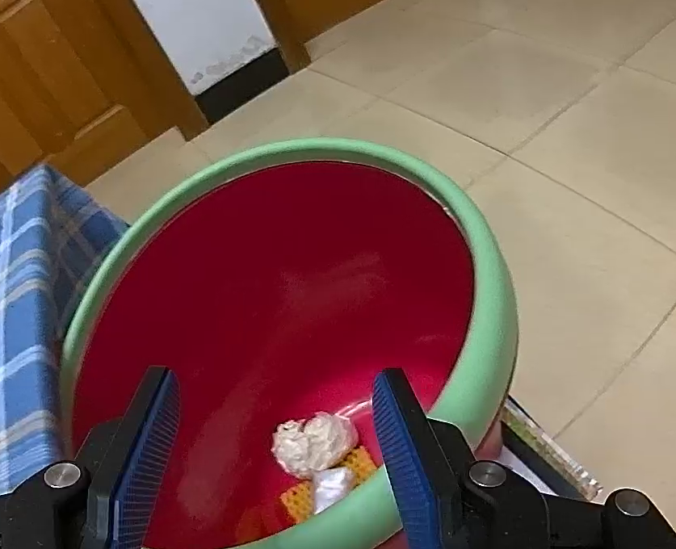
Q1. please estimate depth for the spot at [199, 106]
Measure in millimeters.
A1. 1599

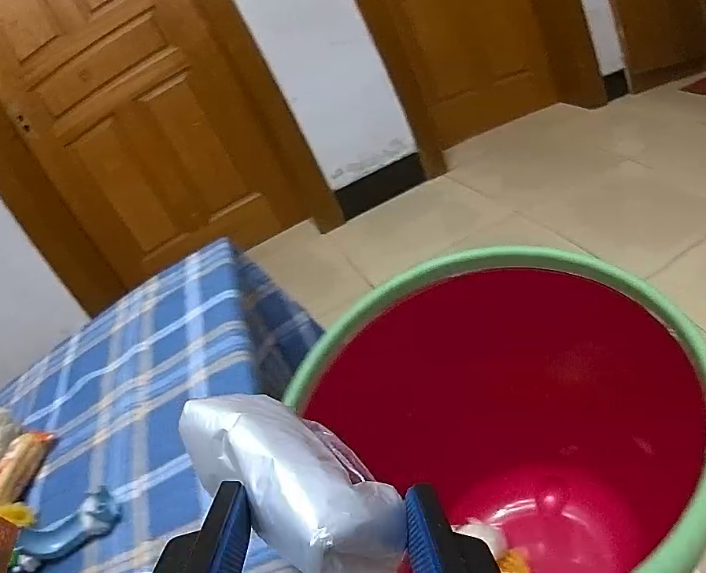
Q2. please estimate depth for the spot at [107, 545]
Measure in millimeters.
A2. 205

